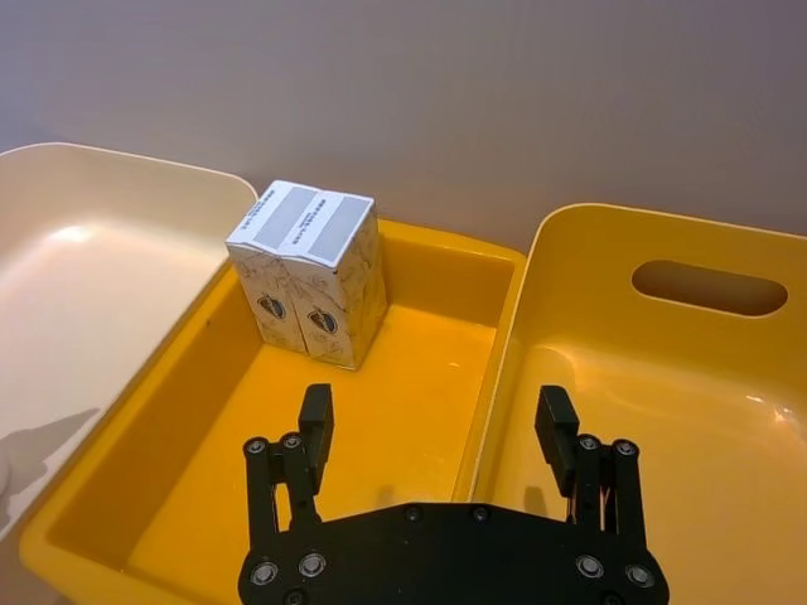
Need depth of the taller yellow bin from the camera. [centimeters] 32.3 cm
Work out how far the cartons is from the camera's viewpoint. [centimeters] 26.9 cm
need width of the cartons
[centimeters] 10.0 cm
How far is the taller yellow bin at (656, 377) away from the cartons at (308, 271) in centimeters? 23.3 cm
